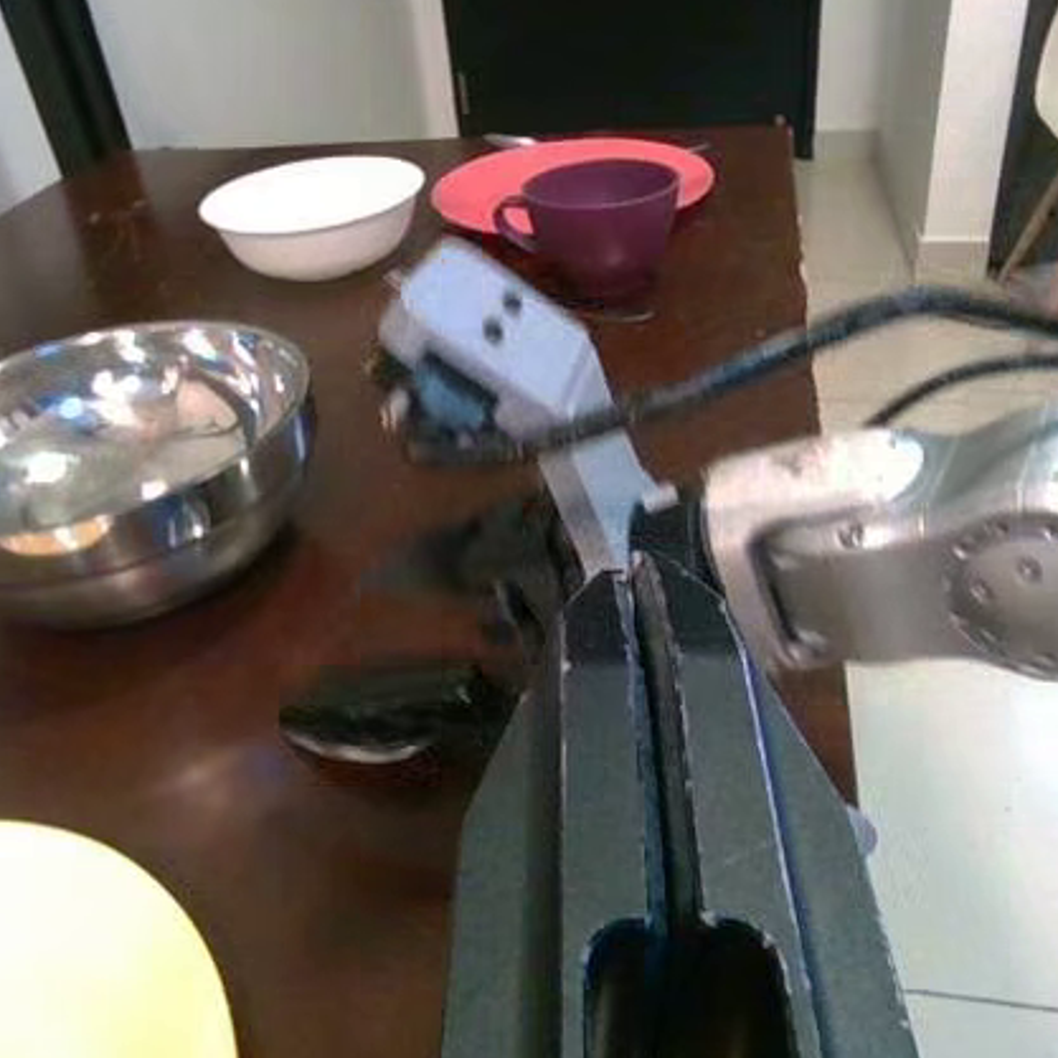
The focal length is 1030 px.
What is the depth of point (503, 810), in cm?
7.5
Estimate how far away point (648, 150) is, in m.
0.79
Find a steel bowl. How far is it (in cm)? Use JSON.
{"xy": [102, 473], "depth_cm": 43.0}
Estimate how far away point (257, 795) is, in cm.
31.4
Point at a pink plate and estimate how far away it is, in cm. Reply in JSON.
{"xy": [468, 194], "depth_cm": 76.2}
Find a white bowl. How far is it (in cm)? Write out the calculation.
Pixel: (346, 232)
Edge pixels: (222, 233), (413, 206)
Apparent span = √((413 − 222)² + (233 − 206)²) = 193 px
Real span ≈ 12.2 cm
Distance = focal length × real span / apparent span = 1030 × 12.2 / 193 = 65.1 cm
